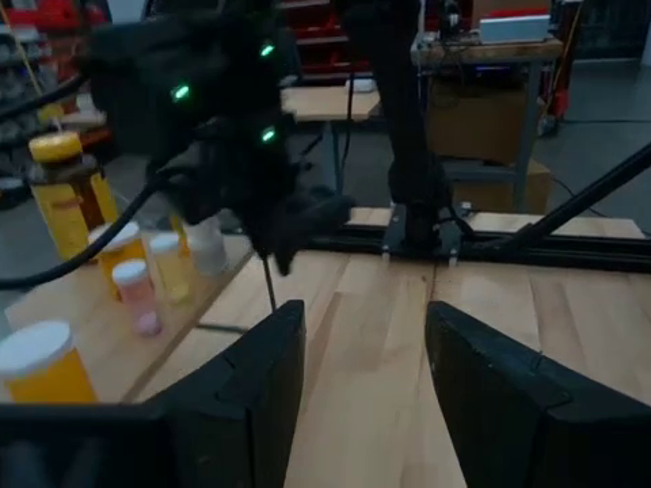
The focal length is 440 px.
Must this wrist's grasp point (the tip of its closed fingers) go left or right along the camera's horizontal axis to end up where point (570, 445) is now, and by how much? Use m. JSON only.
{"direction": "right", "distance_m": 0.019}

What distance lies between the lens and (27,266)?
8.900 ft

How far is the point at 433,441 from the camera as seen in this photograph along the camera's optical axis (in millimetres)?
426

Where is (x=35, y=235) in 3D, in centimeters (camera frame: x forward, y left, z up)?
(312.6, 205.7, 6.2)

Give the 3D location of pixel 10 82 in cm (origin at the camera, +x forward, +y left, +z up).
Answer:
(360.8, 257.9, 132.6)

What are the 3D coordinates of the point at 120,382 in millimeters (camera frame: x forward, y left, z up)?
(329, 154, -104)

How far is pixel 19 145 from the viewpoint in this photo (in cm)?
365.0

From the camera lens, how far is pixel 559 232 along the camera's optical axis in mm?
776

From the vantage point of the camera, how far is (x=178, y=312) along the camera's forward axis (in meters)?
0.403

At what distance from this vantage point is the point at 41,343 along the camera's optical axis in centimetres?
26.9

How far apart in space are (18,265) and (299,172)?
3.036 m

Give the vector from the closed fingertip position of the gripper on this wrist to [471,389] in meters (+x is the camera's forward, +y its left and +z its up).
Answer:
(-0.029, -0.015, -0.007)

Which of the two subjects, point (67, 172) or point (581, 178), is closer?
point (67, 172)

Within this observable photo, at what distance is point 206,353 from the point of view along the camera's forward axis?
0.577 meters

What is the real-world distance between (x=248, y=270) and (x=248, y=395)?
0.703m

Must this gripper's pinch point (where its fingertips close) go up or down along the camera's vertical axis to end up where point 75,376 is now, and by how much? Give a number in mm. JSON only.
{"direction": "down", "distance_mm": 66}

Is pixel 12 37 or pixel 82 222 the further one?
pixel 12 37

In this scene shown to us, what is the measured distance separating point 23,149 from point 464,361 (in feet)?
14.648

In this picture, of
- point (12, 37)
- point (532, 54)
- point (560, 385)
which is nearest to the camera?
point (560, 385)

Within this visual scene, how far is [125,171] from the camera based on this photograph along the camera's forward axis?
3709mm

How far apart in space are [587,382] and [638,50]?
681.3cm

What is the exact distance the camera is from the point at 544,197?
2627 millimetres

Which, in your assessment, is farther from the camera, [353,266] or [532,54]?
[532,54]

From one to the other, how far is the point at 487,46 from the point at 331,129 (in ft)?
3.019

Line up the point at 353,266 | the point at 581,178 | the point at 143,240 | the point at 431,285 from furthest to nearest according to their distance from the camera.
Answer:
the point at 581,178
the point at 353,266
the point at 431,285
the point at 143,240

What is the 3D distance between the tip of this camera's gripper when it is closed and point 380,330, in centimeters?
48.8

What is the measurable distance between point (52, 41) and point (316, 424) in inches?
188.43
